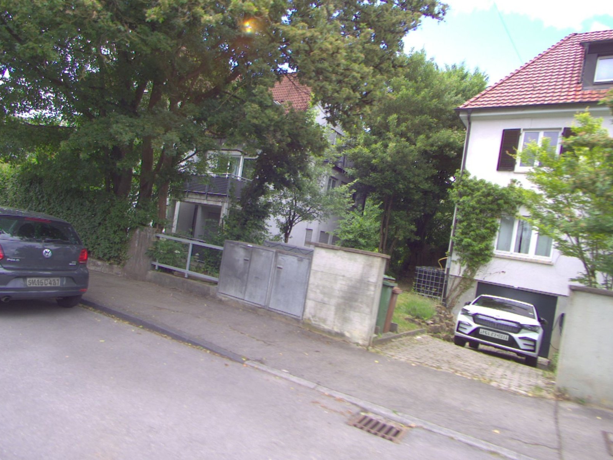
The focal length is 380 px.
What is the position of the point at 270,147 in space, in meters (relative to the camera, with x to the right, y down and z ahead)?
(-0.80, -1.77, 8.43)

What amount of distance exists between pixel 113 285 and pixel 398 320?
6610 millimetres

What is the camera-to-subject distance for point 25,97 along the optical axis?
10.3 meters

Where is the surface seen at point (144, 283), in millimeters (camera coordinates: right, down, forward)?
(-3728, 1181, 8525)

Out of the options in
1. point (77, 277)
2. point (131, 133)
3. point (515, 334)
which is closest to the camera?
point (77, 277)

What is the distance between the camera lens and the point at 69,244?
221 inches

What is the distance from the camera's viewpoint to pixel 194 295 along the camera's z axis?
7.85 metres

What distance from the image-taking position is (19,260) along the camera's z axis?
4932 millimetres

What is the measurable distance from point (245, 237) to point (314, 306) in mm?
4340

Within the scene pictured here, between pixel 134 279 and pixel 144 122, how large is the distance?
3590mm

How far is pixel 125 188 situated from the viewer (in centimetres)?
969

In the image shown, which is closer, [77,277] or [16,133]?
[77,277]

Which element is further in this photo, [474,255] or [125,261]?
[474,255]

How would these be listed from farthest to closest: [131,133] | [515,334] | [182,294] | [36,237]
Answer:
[515,334] > [182,294] > [131,133] > [36,237]

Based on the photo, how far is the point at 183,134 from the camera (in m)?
7.48

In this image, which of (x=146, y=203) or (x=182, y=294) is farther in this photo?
(x=146, y=203)

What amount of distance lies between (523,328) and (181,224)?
15374mm

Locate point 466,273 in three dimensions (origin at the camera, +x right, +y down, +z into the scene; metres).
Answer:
(6.04, 1.62, 14.53)

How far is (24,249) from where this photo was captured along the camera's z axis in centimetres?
499

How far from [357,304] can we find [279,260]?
1.64 m

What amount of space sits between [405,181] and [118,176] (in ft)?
39.2

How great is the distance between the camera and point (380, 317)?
691 centimetres

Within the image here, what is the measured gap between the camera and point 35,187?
10.6 meters
